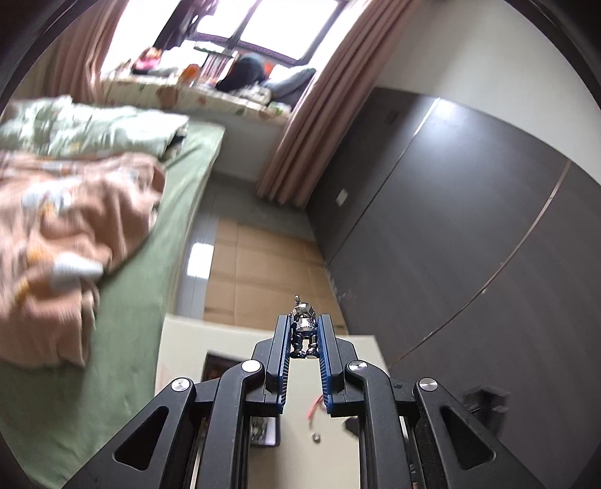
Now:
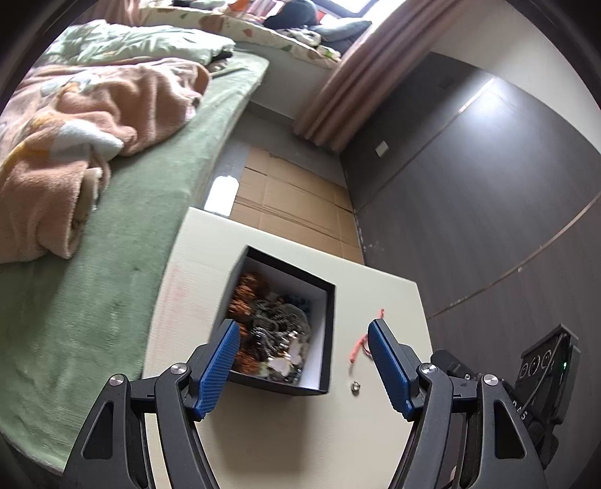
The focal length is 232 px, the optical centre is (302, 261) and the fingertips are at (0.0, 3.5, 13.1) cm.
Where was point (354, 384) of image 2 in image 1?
[315, 435]
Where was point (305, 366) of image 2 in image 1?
[267, 427]
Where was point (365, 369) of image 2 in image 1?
[323, 422]
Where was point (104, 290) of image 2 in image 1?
[115, 386]
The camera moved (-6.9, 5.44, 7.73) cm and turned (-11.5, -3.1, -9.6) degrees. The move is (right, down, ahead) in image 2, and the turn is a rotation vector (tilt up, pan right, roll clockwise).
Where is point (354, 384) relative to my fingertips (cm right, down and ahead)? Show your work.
Match in image 1: (315, 435)
Lens distortion: too large to triangulate
Depth ~ 25.7 cm
Right of the camera ~ 6.5 cm
Down from the camera ~ 15.5 cm
From the fingertips = (right, down, depth) - fingertips = (6.5, 15.5, 25.7) - (0.0, 3.5, 13.1) = (6.5, 12.0, 12.6) cm
Between the fingers? no
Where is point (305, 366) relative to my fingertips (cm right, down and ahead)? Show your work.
Match in image 1: (267, 427)
Lens distortion: too large to triangulate
Depth ~ 22.2 cm
Right of the camera ~ 0.3 cm
Down from the camera ~ 10.8 cm
From the fingertips = (right, down, depth) - fingertips = (0.3, 10.8, 22.2) - (0.0, 3.5, 13.1) = (0.3, 7.3, 9.1) cm
Between the fingers? no
